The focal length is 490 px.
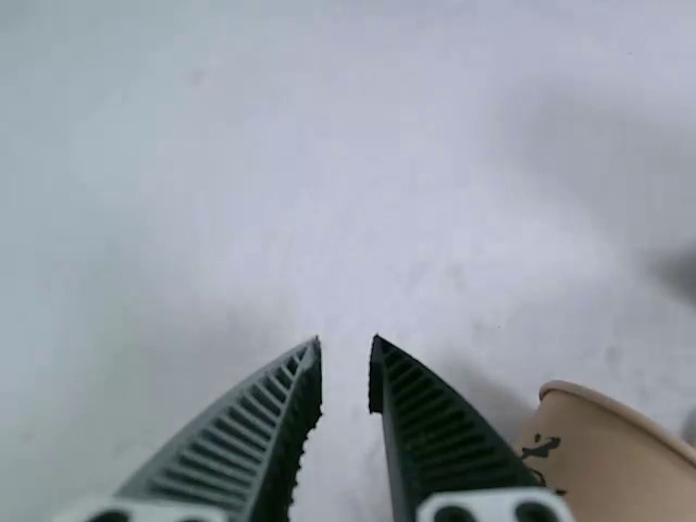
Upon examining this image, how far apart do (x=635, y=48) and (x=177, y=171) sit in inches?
10.95

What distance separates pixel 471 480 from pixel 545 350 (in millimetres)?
144

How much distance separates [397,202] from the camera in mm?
257

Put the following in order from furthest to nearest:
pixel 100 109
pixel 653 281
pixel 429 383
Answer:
pixel 100 109 → pixel 653 281 → pixel 429 383

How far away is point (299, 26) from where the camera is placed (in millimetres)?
331

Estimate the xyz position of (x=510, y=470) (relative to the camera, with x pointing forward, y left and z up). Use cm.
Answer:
(8.6, -2.8, -3.5)

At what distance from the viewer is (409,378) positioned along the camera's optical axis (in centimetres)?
11.5

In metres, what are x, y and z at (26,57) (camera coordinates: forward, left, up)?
(0.347, 0.227, 0.148)

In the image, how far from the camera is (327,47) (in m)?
0.319

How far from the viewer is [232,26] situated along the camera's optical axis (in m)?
0.338

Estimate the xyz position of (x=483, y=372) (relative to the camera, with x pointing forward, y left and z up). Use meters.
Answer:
(0.211, -0.059, -0.046)

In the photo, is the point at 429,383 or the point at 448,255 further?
the point at 448,255

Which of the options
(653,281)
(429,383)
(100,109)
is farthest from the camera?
(100,109)

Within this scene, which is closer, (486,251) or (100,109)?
(486,251)

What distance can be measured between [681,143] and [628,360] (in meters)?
0.127

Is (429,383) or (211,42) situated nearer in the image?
(429,383)

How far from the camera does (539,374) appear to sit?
0.209 metres

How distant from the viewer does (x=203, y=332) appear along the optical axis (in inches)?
9.15

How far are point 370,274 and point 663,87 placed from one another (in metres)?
0.198

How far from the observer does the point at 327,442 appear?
20.2 centimetres

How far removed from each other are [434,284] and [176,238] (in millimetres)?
136

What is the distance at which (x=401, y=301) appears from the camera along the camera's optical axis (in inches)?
9.06

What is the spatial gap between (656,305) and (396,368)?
0.521 feet
